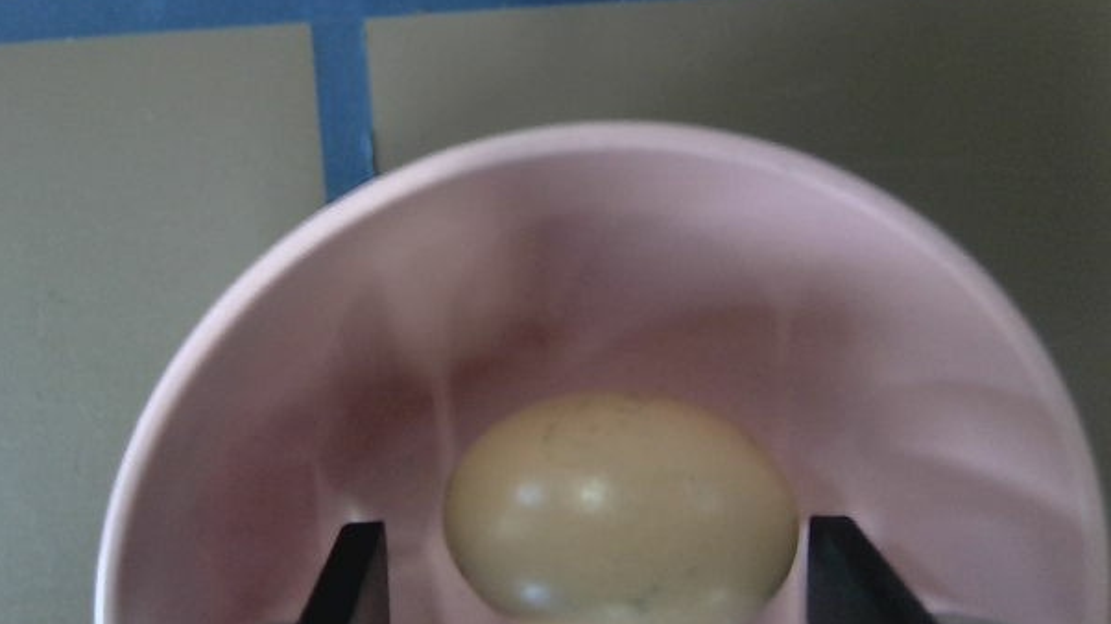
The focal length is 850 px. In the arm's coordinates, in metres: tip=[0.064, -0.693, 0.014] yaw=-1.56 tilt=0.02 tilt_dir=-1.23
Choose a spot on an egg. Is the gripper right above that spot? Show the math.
Egg: pixel (621, 521)
Going straight down, the gripper lands at: (591, 553)
Offset right in the image ≈ 0.001 m
Offset up in the image ≈ 0.019 m
Image right, in the arm's axes = (cos(yaw), sin(yaw)) = (cos(-1.56), sin(-1.56)) = (0.011, -1.000)
Image up, in the arm's axes = (-sin(yaw), cos(yaw)) = (1.000, 0.011)
Move = offset right * image right + offset up * image up = 0.001 * (0.011, -1.000) + 0.019 * (1.000, 0.011) = (0.019, -0.001) m
Goal = tip + move = (0.064, -0.693) + (0.019, -0.001) = (0.083, -0.694) m
Distance to move = sqrt(0.019^2 + (-0.001)^2) = 0.019 m
Lined up (within 0.02 m)? 0.019 < 0.02, so yes
